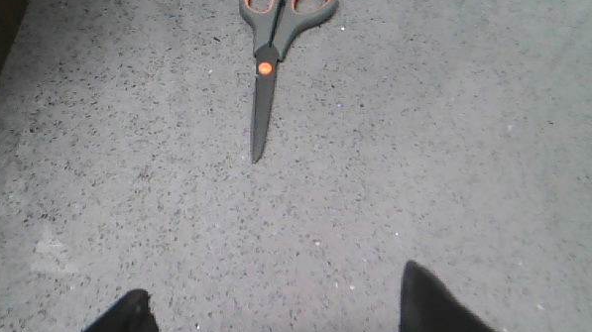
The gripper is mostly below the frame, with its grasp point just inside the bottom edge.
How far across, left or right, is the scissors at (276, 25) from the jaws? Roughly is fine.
2mm left, more or less.
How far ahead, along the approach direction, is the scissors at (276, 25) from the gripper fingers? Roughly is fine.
Around 314mm to go.
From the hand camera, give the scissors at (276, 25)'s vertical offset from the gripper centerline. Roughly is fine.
Approximately 55mm up.
